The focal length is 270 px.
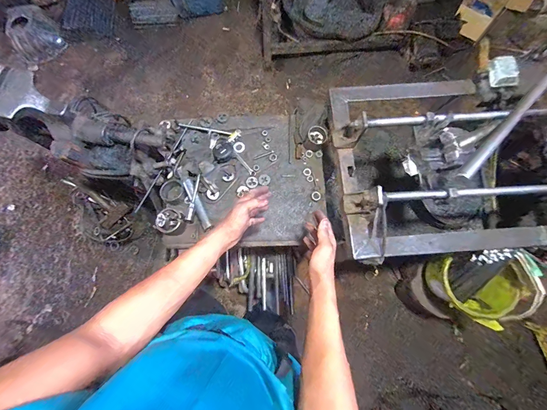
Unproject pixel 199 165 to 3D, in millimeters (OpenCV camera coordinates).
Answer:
(-219, -116, 803)

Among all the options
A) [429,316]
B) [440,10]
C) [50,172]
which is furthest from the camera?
[50,172]

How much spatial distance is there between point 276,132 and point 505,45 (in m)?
1.86

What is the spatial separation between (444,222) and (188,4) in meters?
1.90

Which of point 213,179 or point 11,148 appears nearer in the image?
point 213,179

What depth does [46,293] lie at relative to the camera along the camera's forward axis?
1436 millimetres

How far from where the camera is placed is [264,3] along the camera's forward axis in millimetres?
1335

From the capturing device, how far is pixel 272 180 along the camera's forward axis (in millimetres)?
835

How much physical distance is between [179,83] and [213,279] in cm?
120.3

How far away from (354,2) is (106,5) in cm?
156.9

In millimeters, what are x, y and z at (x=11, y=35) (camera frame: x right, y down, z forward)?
(-1633, -1058, 1695)

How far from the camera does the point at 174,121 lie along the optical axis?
34.33 inches

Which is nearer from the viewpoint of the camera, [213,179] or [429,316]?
[213,179]

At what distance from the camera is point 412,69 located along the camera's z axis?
158.1 cm

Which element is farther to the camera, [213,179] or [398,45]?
[398,45]

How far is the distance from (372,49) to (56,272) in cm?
214.9

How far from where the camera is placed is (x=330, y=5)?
1518 millimetres

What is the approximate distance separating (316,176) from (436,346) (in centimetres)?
103.9

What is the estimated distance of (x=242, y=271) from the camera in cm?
110.9

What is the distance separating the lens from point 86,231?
4.528 ft

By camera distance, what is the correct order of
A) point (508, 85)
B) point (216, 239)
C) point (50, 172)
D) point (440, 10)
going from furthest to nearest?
1. point (50, 172)
2. point (440, 10)
3. point (508, 85)
4. point (216, 239)

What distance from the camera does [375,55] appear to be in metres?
1.59

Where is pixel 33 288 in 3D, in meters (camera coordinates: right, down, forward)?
(-1.263, 0.441, 1.433)
